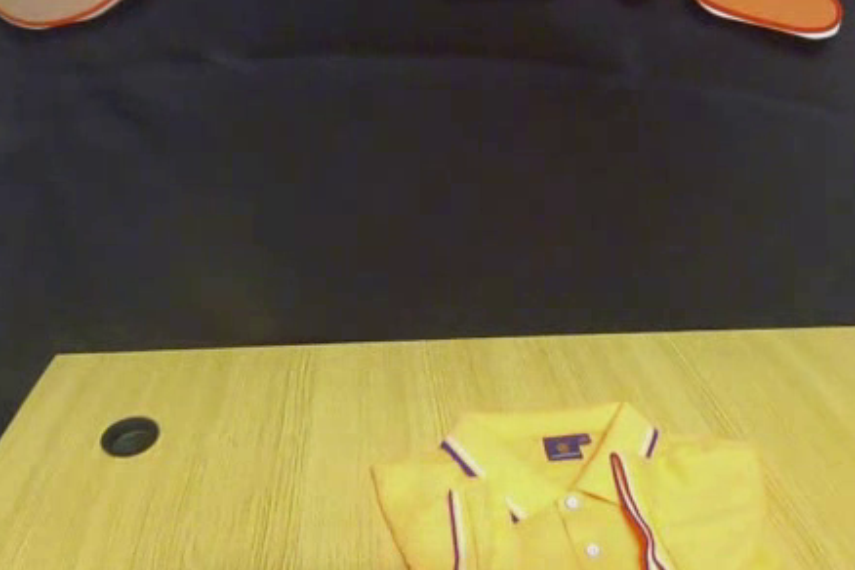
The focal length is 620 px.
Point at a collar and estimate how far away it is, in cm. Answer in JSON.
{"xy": [537, 455], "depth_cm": 49.7}
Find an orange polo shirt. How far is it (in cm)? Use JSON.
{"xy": [572, 524], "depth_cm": 43.8}
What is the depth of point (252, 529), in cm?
42.0
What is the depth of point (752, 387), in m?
0.60
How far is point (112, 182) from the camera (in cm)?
48.2
